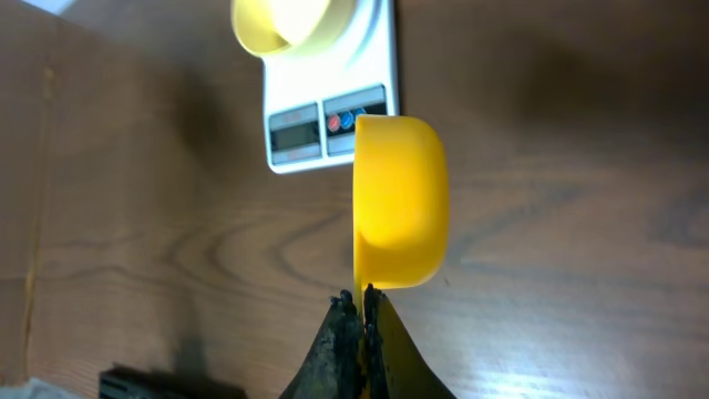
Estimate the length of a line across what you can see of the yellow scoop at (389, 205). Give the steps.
Real span ~ 2.8 cm
Edges: (353, 205), (448, 205)
Span in pixels = 448 - 353 = 95 px
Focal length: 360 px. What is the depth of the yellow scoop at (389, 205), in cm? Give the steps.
Depth = focal length * real span / span in pixels = 360 * 2.8 / 95 = 10.6 cm
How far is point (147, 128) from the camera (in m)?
0.56
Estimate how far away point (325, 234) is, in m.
0.36
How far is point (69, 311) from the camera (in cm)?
65.7
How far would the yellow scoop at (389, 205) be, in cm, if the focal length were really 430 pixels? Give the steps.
Depth = focal length * real span / span in pixels = 430 * 2.8 / 95 = 12.7 cm
